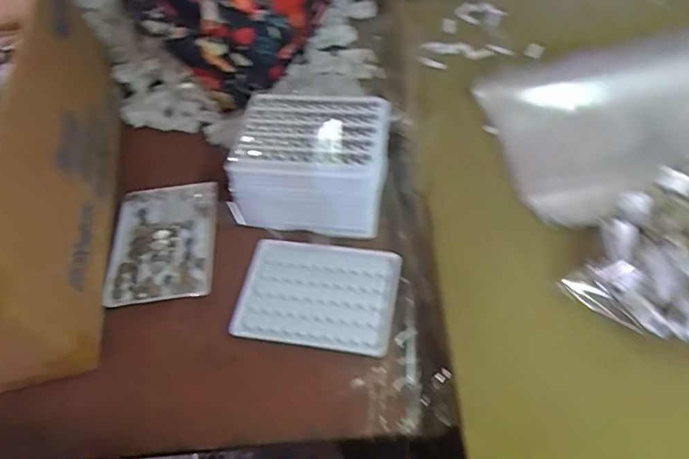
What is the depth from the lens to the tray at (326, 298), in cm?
44.0
